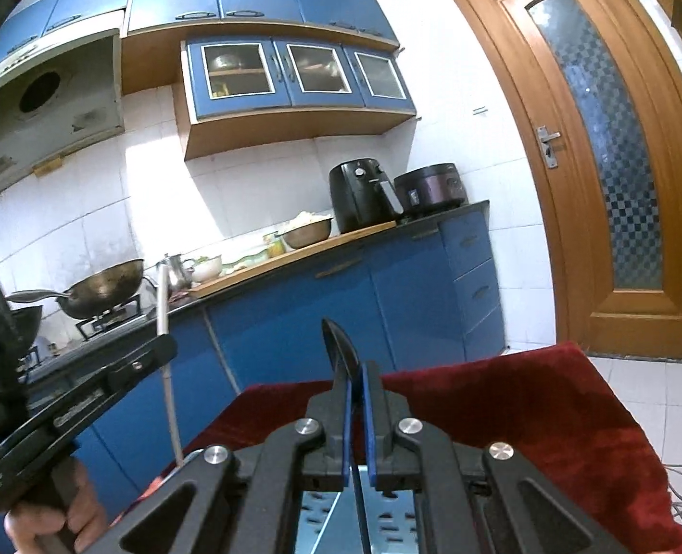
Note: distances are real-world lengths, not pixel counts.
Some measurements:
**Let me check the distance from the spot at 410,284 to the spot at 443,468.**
About 0.921 meters, straight-line.

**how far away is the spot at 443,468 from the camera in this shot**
About 0.057 meters.

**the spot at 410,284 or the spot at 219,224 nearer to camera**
That's the spot at 410,284.

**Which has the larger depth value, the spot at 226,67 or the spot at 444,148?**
I'd go with the spot at 444,148.

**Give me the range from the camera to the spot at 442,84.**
Estimated at 1.161 meters.

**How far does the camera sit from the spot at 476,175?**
1.232 meters from the camera.

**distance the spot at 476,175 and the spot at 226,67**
Looks like 1.166 meters.

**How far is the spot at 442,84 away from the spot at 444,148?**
They're about 0.339 meters apart.

